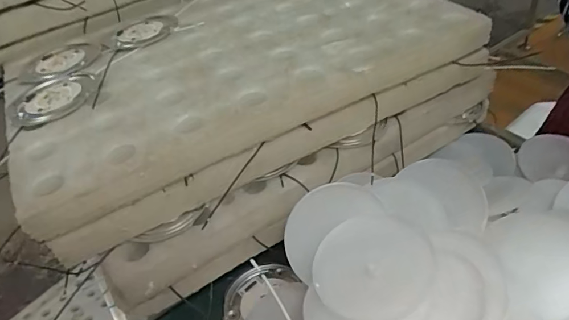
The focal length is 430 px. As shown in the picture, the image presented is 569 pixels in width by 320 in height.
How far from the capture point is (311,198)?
434 millimetres

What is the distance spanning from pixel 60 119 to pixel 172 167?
170 millimetres

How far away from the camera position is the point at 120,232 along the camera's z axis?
41.6cm

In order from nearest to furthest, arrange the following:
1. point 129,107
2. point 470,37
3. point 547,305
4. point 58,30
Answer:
point 547,305 → point 129,107 → point 470,37 → point 58,30

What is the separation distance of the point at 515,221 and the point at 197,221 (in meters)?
0.332

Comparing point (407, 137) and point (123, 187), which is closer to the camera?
point (123, 187)

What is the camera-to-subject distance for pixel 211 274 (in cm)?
47.4

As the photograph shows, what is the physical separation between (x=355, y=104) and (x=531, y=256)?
0.232 m

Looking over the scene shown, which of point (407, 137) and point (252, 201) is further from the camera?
point (407, 137)

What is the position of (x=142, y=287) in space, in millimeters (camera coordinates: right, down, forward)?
(-136, 123, 418)

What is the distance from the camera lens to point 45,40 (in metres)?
0.656

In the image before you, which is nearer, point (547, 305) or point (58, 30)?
point (547, 305)

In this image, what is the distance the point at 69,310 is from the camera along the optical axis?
1.354 metres

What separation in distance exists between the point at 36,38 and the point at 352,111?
1.625 ft

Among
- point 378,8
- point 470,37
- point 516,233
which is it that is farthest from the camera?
point 378,8

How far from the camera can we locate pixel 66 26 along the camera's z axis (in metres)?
0.652

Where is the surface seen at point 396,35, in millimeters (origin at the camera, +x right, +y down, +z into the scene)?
(132, -146, 509)

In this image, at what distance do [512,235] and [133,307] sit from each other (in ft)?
1.262

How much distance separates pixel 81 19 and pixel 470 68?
1.852ft

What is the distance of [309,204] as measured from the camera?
17.05 inches

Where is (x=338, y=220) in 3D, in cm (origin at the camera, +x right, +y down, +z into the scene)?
(5.3, 6.0, 43.1)

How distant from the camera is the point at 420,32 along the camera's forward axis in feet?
1.709

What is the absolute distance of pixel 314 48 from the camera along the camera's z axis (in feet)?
1.733
